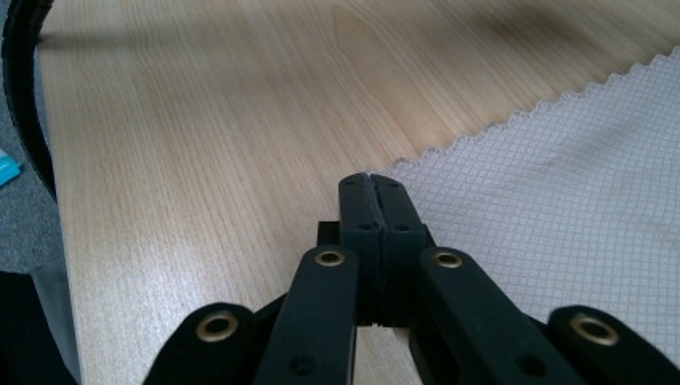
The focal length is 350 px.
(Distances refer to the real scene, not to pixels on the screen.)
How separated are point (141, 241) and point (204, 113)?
58mm

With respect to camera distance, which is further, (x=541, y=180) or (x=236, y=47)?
(x=236, y=47)

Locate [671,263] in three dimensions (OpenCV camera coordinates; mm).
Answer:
(124, 27, 129)

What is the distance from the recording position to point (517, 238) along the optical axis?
0.424 ft

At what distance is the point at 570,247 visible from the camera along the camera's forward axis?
129mm

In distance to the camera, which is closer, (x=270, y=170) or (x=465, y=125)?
(x=270, y=170)

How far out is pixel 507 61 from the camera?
17.8 centimetres

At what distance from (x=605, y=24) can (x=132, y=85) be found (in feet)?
0.84

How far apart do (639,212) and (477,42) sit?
10.9 centimetres

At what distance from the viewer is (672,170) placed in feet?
0.50

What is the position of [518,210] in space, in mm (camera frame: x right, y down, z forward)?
(70, 7, 135)

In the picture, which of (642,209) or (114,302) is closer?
(114,302)

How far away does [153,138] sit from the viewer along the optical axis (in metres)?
0.14

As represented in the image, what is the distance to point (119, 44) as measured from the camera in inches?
6.24

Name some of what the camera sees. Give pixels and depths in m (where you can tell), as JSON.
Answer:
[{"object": "black cable", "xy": [20, 89]}, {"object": "cloth", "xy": [562, 185], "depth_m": 0.143}]

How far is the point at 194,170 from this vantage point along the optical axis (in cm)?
13.0

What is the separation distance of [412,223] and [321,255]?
0.02m

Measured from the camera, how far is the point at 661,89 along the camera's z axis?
0.18 m
